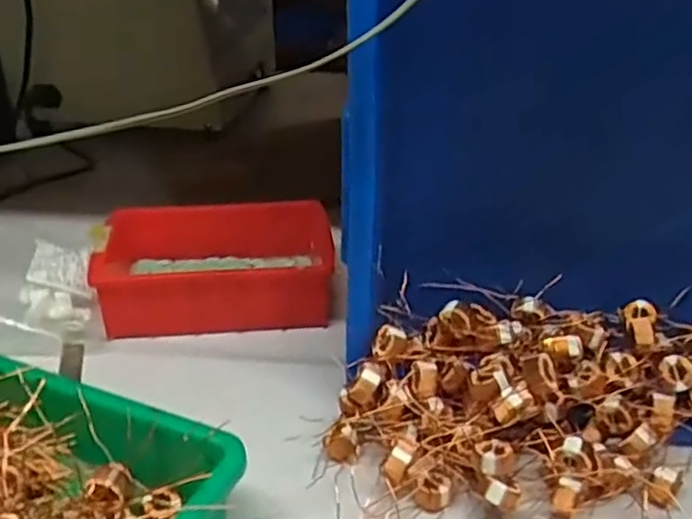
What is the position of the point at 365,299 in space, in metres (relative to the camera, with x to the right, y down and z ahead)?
(0.013, 0.027, 0.464)

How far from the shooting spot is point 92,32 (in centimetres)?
89.2

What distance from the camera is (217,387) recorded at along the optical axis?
600mm

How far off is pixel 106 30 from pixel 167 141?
0.159m

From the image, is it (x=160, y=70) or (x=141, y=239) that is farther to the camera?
(x=160, y=70)

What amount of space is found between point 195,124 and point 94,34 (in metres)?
0.167

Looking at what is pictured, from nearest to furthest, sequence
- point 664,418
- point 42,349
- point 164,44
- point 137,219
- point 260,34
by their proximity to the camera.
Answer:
point 664,418 → point 42,349 → point 137,219 → point 164,44 → point 260,34

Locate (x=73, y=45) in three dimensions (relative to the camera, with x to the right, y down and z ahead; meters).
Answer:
(-0.353, -0.277, 0.901)

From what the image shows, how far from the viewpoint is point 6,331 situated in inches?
21.35

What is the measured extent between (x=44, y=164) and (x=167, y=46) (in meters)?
0.214

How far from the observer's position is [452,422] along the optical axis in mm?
438

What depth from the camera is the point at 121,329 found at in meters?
0.565

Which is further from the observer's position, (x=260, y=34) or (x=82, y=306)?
(x=260, y=34)

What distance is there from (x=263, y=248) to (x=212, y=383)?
0.448 ft

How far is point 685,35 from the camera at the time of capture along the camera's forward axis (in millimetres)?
588

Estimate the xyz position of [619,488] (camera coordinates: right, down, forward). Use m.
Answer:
(0.168, 0.141, 0.427)

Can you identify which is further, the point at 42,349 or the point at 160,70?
the point at 160,70

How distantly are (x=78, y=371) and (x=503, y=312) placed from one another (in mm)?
336

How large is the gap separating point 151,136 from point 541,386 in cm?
67.2

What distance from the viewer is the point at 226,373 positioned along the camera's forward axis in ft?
1.976

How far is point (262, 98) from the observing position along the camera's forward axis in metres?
1.054

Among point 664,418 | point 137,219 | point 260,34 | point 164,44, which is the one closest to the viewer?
point 664,418

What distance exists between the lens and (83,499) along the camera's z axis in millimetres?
390
